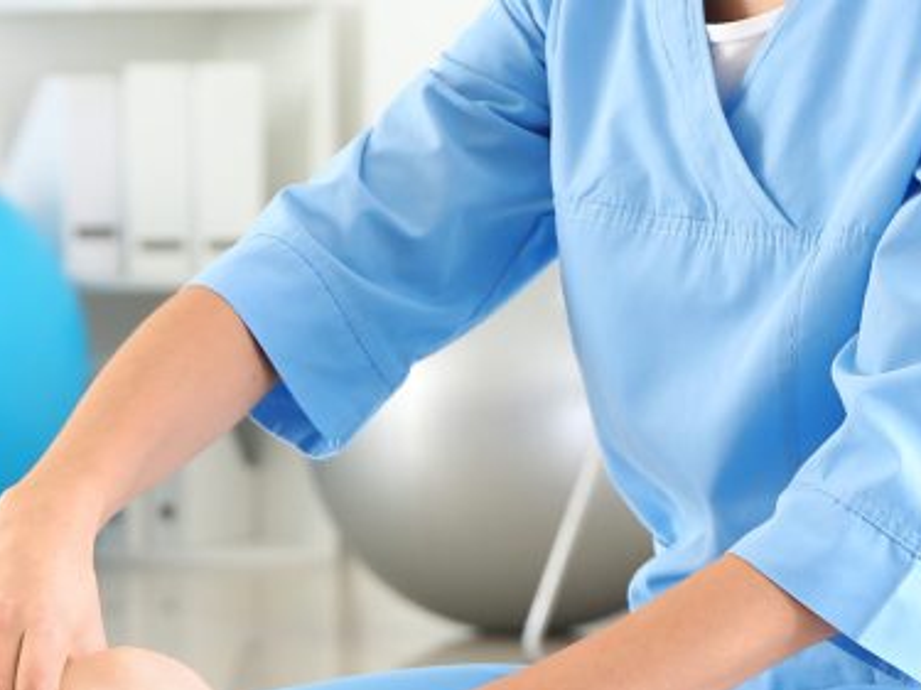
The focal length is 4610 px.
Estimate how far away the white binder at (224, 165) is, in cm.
801.5
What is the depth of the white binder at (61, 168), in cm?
820.0
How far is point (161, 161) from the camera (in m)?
8.050
